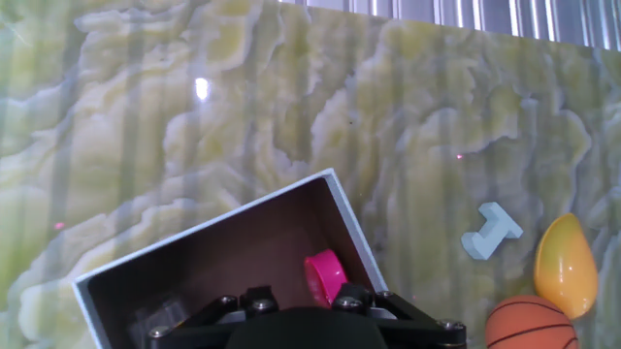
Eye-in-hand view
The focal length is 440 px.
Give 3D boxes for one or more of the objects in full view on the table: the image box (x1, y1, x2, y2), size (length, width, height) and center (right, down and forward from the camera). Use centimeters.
- light blue plastic block: [461, 203, 523, 260], [4.4, 3.2, 1.7], [13.4, 4.4, 34.0] cm

